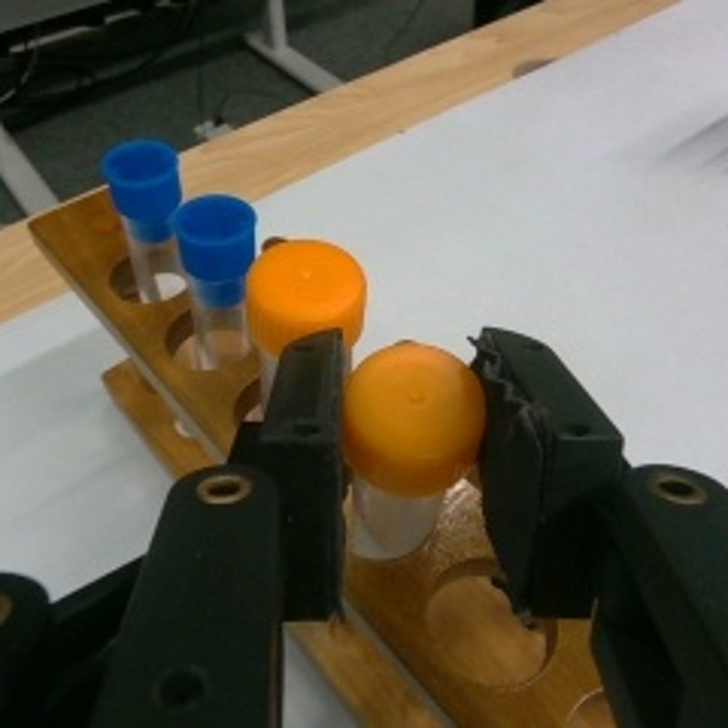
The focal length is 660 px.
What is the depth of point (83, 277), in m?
0.176
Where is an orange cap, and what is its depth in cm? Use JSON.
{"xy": [414, 392], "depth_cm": 8.5}
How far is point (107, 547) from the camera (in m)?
0.217
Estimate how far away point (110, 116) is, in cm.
162.8
